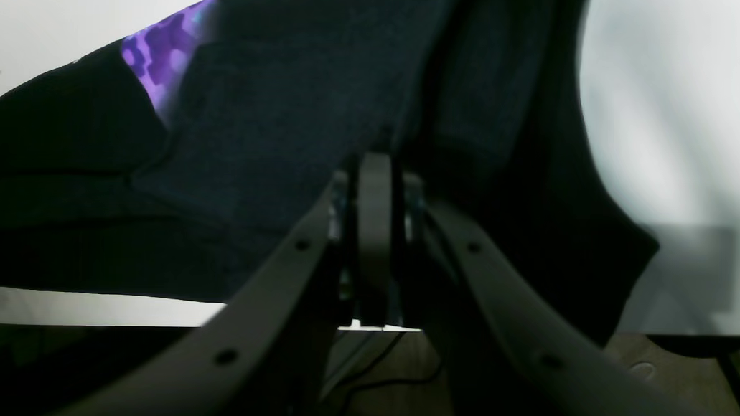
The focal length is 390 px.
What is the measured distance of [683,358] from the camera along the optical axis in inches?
30.32

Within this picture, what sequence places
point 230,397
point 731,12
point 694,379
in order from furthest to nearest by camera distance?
1. point 694,379
2. point 731,12
3. point 230,397

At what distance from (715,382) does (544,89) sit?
97.0 cm

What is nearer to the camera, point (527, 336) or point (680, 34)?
point (527, 336)

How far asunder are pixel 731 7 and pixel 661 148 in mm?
54

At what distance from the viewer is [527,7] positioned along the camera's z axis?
0.14 meters

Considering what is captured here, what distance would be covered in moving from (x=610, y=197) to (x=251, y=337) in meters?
0.15

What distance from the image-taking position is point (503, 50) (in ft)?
0.48

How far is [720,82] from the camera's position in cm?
14.3

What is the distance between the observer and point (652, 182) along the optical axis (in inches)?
6.16

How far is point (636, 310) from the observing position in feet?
0.53

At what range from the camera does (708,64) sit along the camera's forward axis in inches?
5.66

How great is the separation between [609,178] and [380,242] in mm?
113

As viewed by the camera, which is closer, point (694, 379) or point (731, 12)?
point (731, 12)

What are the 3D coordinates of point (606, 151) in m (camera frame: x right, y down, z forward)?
(0.096, -0.023, 0.155)

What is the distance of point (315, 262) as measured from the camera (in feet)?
0.26

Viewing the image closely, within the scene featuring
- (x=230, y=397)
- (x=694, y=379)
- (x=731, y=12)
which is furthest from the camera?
(x=694, y=379)

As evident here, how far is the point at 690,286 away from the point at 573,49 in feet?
0.36

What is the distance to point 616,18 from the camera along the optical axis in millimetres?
153

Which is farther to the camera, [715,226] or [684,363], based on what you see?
[684,363]

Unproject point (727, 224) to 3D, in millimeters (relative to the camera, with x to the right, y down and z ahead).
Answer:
(142, 6, 149)

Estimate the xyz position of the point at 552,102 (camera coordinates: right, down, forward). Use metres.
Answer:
(0.068, -0.039, 0.145)
